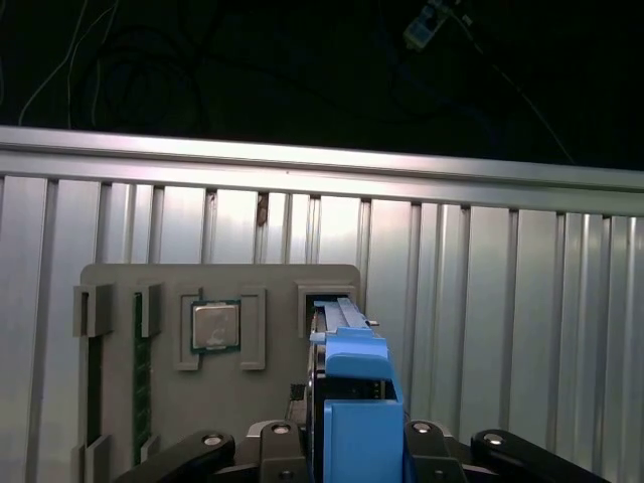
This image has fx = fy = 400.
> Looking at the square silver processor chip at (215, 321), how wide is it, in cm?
3.1
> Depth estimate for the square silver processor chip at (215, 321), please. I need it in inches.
11.3
